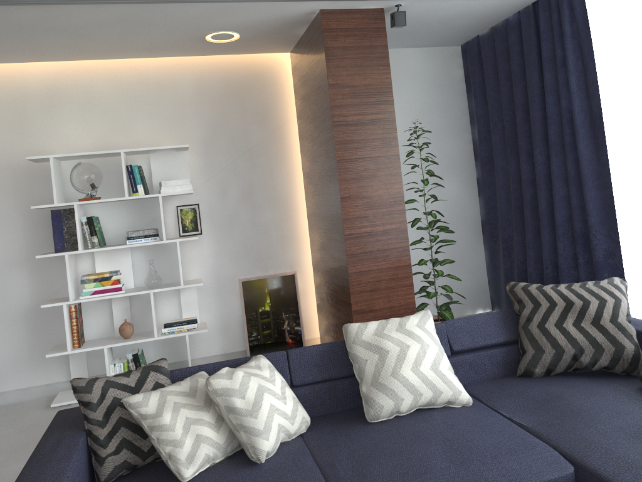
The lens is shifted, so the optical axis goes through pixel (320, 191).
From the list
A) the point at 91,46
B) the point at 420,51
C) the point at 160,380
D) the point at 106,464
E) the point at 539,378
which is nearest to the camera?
the point at 106,464

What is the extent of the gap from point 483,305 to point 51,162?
12.5 ft

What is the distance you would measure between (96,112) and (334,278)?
230cm

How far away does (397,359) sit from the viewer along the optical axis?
2.47 m

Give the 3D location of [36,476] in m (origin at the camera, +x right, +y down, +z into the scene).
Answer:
(-0.92, 0.92, 1.79)

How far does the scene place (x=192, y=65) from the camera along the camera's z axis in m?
4.62

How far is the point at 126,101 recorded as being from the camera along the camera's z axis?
4.47 m

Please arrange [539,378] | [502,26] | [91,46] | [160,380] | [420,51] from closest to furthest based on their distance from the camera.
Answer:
[160,380] < [539,378] < [91,46] < [502,26] < [420,51]

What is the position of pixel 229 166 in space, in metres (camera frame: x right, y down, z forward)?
(-0.77, -0.21, 4.66)

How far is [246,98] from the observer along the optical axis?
4.72 meters

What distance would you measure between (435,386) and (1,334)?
134 inches

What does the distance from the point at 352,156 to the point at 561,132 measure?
1.54 metres

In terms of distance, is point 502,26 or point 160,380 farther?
point 502,26

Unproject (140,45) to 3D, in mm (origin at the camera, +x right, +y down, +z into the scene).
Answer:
(-1324, -1072, 4068)

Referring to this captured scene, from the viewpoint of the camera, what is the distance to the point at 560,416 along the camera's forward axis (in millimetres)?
2239

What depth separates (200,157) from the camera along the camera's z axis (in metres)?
4.61

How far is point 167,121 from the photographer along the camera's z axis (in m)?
4.55

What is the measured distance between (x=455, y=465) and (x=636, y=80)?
2.61m

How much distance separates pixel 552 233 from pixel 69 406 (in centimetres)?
375

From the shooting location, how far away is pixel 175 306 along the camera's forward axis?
14.8 ft

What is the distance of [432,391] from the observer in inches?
95.6

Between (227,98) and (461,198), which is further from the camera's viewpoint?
(461,198)
